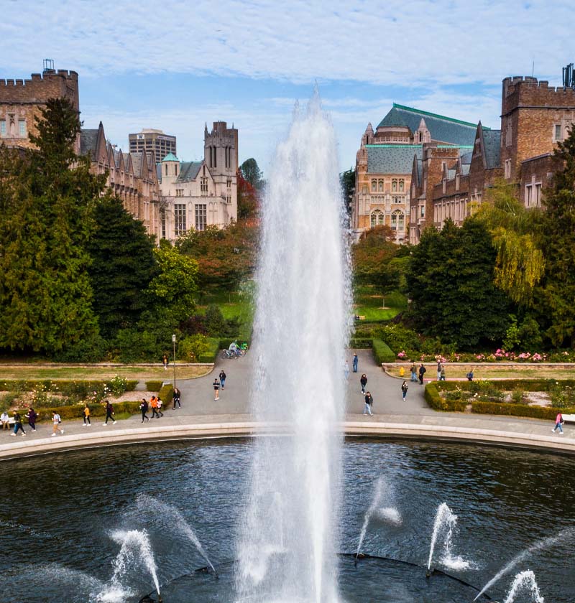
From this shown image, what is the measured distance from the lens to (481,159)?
58.9m

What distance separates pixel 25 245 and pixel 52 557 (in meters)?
26.2

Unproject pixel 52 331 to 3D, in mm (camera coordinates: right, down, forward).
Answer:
(-13495, 1710, 40562)

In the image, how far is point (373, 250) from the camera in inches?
2739

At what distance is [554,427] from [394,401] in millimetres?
7588

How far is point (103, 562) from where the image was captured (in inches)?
690

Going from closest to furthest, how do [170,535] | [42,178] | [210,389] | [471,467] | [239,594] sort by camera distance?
[239,594]
[170,535]
[471,467]
[210,389]
[42,178]

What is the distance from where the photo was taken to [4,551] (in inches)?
708

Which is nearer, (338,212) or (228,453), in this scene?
(338,212)

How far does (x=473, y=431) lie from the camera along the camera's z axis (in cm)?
2781

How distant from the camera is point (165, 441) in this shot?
27.3 metres

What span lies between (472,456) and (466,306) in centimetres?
1829

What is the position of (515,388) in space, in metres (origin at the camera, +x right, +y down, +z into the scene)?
(11.37, 4.35, 35.25)

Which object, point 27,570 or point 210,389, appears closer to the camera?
point 27,570

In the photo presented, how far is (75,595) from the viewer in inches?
627

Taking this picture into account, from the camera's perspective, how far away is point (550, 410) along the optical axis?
29.9 metres

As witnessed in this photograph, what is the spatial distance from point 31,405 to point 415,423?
1704 cm

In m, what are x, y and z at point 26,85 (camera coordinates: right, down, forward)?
(-22.12, -18.40, 60.06)

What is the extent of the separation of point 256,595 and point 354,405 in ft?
55.4

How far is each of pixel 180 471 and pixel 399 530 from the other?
7939 millimetres

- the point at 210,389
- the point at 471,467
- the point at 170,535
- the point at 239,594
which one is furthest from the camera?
the point at 210,389

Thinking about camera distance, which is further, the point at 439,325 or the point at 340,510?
the point at 439,325

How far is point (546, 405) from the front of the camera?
3225cm
